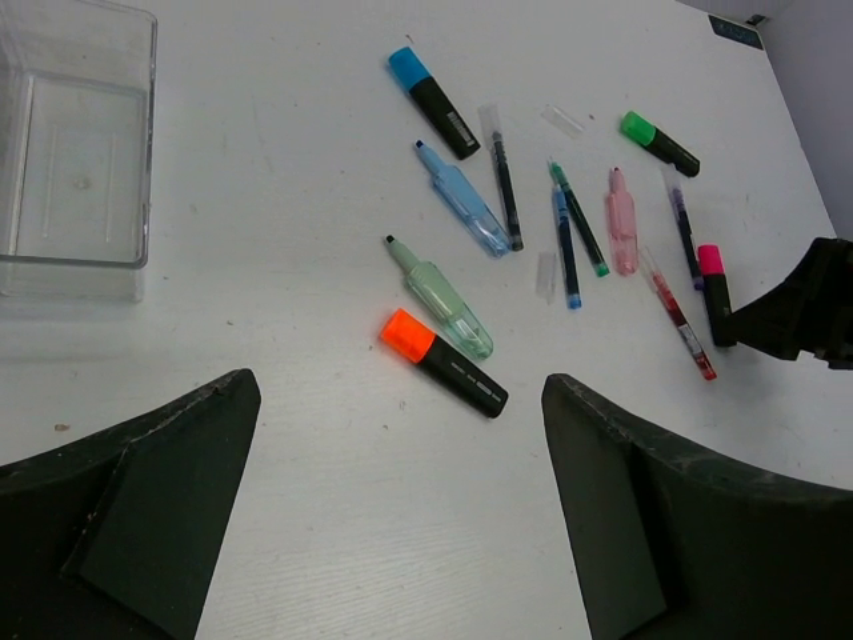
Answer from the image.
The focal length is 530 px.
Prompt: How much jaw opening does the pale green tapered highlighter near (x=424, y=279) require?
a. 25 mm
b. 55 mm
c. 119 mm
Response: a.

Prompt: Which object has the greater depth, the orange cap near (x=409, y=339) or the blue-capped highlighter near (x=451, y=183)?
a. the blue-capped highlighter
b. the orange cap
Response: a.

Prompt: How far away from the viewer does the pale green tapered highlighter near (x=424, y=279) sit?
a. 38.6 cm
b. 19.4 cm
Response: a.

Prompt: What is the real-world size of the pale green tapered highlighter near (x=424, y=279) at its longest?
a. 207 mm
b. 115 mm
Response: b.

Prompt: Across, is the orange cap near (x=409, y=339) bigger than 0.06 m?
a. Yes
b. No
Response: b.

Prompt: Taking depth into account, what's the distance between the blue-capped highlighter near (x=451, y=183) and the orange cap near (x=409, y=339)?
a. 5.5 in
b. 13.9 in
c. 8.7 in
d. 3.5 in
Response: a.

